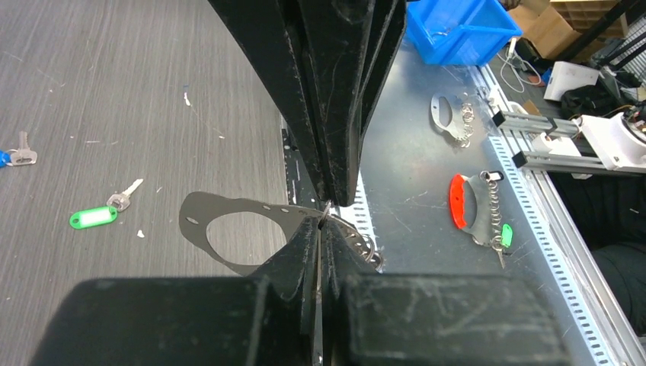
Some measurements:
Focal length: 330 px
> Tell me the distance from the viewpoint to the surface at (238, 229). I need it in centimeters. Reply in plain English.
The surface at (238, 229) sits 44.5 centimetres from the camera.
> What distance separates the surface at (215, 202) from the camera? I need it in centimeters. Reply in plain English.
The camera depth at the surface at (215, 202) is 45.4 centimetres.
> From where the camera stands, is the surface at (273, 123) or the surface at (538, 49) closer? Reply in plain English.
From the camera's viewpoint, the closer of the surface at (273, 123) and the surface at (538, 49) is the surface at (273, 123).
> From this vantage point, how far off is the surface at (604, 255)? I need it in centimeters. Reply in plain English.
Judging by eye, the surface at (604, 255) is 66.9 centimetres from the camera.
